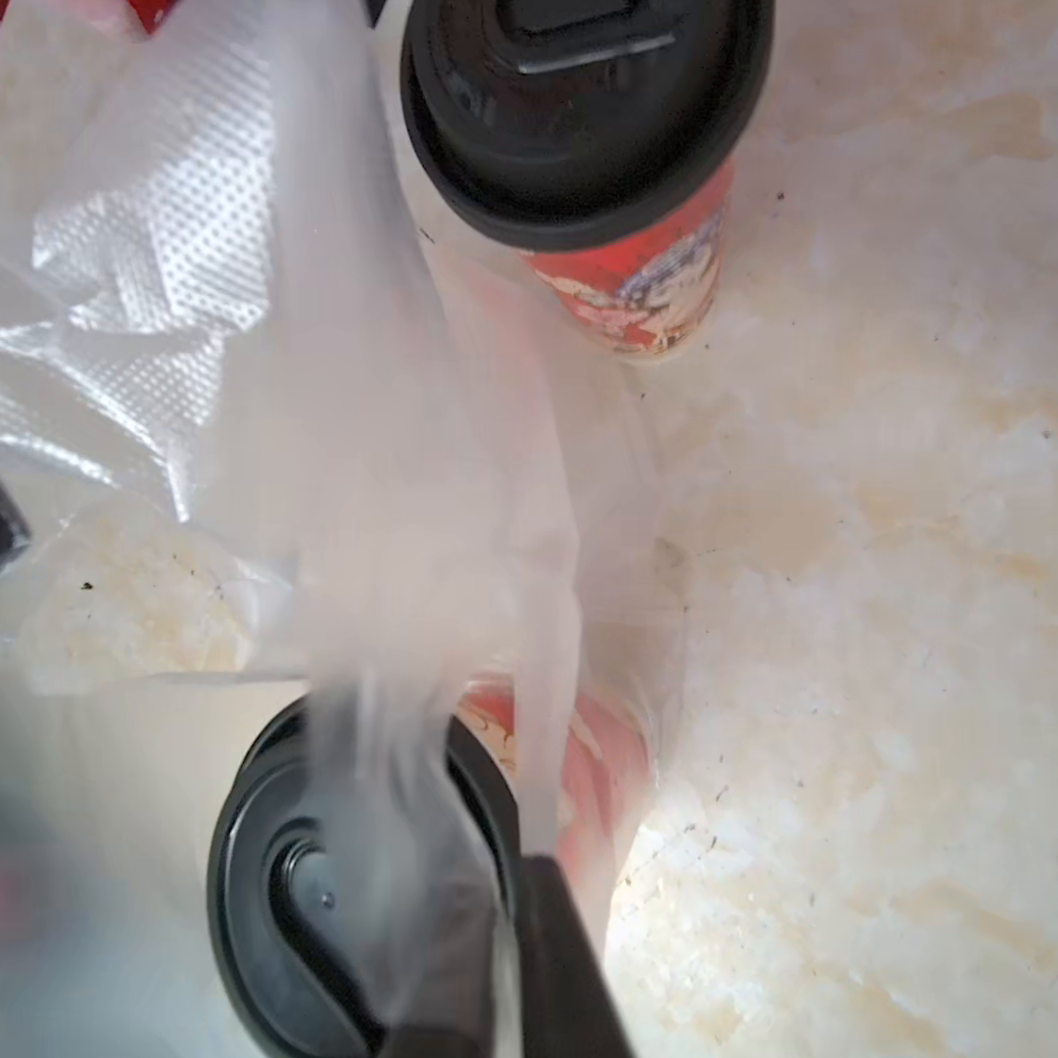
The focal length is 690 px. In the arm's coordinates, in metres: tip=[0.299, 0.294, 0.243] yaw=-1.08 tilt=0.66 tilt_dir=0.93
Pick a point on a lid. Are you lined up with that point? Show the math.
Lid: pixel (587, 45)
Spot straight below the gripper: (657, 715)
Gap right in the picture ≈ 0.006 m, after correcting for the viewing angle (in raw pixels, the point is left of the landing spot)
Gap up in the picture ≈ 0.153 m
Picture right, in the arm's axes = (cos(yaw), sin(yaw)) = (cos(-1.08), sin(-1.08)) = (0.471, -0.882)
Picture up, in the arm's axes = (-sin(yaw), cos(yaw)) = (0.882, 0.471)
Move = gap right * picture right + gap up * picture up = 0.006 * (0.471, -0.882) + 0.153 * (0.882, 0.471) = (0.138, 0.067) m
New position = tip + move = (0.299, 0.294) + (0.138, 0.067) = (0.437, 0.361) m
Distance to move = sqrt(0.138^2 + 0.067^2) = 0.153 m
Lined up (within 0.02 m)? 0.153 >= 0.02, so no
